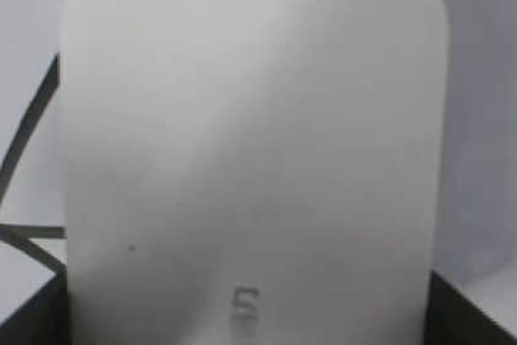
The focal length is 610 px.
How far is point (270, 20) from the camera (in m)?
0.092
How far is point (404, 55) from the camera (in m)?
0.092
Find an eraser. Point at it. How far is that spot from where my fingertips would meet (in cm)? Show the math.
Where the fingertips would meet: pixel (242, 307), depth ≈ 12.1 cm
Eraser: pixel (246, 216), depth ≈ 9.7 cm
Ahead = object depth - fingertip depth = 9.7 - 12.1 = -2.4 cm
Right of the fingertips ≈ 0.1 cm
Down from the fingertips ≈ -1.9 cm
Straight-line distance = √(ahead² + right² + down²) = √((-2.4)² + 0.1² + (-1.9)²) = 3.1 cm
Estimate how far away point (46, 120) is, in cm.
14.2
